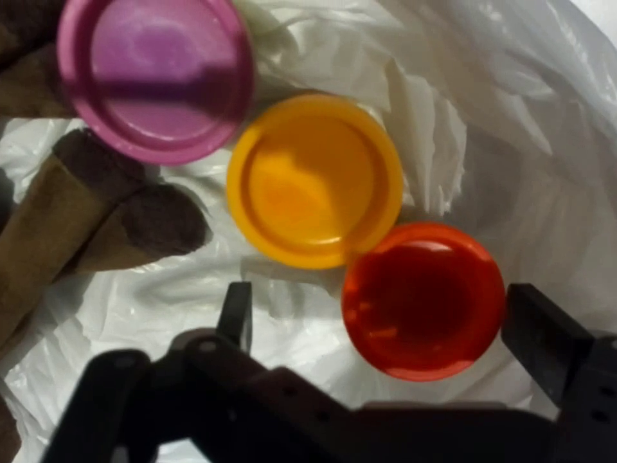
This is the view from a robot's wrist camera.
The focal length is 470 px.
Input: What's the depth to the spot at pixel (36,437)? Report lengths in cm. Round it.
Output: It's roughly 23 cm from the lens.
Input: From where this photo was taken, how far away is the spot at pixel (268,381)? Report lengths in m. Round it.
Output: 0.09 m.
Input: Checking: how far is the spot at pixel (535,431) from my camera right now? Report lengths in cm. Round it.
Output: Depth: 9 cm.
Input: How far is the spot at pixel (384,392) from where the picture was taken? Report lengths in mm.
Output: Its depth is about 231 mm.
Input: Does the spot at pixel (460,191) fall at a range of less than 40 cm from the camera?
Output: Yes.
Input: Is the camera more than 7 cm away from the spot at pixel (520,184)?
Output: Yes.
